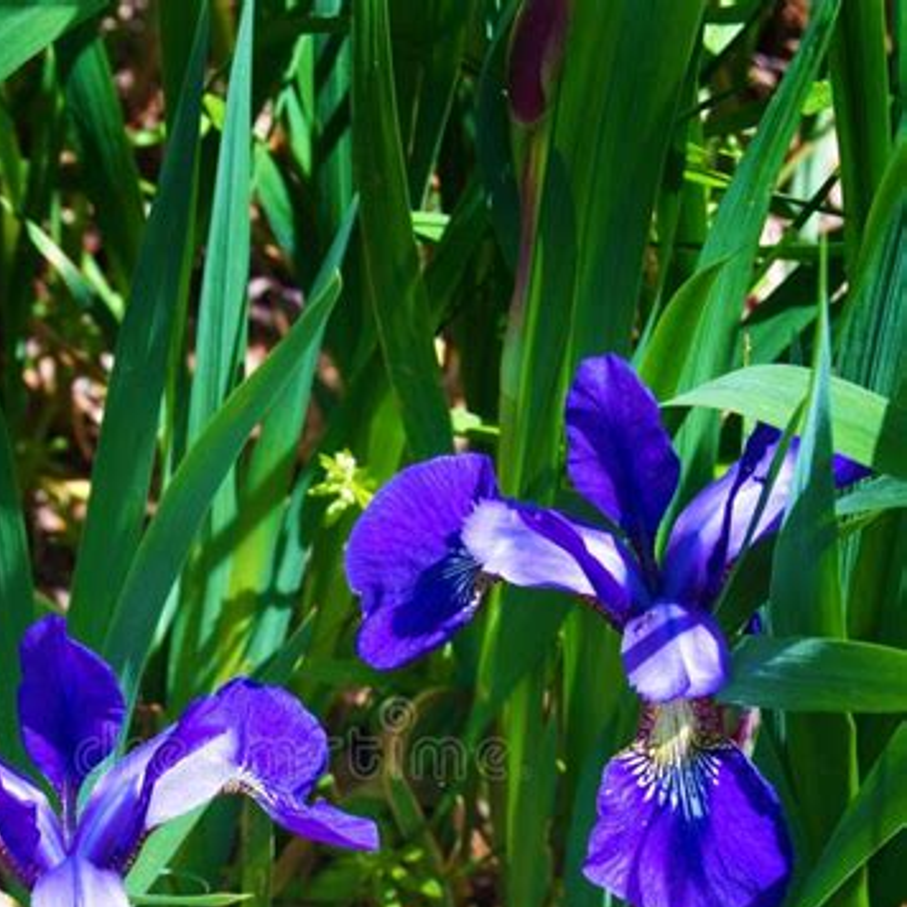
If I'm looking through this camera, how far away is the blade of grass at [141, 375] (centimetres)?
43.8 cm
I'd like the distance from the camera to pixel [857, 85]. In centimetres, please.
43.6 cm
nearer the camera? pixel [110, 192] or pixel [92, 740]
pixel [92, 740]
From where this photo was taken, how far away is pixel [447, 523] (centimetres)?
42.2 cm
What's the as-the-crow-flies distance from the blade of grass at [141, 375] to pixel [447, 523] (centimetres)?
5.2 cm
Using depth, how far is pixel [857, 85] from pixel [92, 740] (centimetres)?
14.7 cm
